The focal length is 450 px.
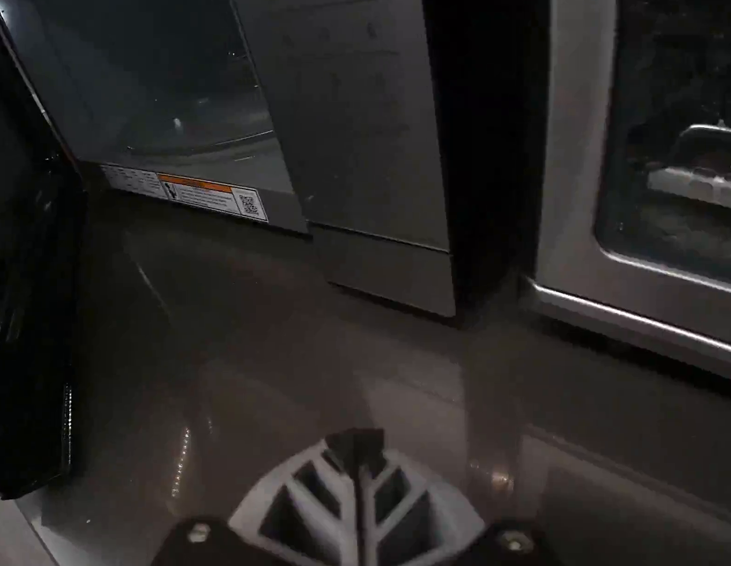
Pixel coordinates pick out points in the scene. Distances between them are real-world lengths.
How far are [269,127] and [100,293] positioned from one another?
189mm

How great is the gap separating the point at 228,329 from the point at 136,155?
0.800 feet

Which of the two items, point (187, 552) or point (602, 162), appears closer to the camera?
point (187, 552)

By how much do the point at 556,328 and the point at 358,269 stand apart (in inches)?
4.22

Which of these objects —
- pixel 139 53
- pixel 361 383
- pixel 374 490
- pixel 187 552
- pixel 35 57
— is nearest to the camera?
pixel 187 552

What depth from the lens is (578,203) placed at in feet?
0.492

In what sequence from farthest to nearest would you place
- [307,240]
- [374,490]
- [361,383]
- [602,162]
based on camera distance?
[307,240], [361,383], [602,162], [374,490]

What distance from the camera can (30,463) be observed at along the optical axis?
0.194 metres

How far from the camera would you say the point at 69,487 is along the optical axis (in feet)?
0.682

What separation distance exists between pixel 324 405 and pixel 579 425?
118 mm

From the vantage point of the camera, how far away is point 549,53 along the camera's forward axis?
12.8cm

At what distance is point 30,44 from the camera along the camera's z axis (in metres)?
0.412

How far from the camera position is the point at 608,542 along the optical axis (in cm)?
14.7

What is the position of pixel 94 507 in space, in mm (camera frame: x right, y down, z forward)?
(-134, 109, 197)

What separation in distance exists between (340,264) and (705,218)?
0.170 m

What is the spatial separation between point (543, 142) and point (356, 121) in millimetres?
73

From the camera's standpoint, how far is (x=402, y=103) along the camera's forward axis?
16.5 cm

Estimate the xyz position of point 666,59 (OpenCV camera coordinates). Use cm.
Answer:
(7.9, -5.9, 11.0)

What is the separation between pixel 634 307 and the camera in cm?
15.7

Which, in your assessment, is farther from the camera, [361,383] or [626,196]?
[361,383]

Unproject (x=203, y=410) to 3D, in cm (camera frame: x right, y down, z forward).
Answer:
(-8.7, 6.7, 23.1)

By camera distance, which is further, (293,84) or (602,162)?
(293,84)

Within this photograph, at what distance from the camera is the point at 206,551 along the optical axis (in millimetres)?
68
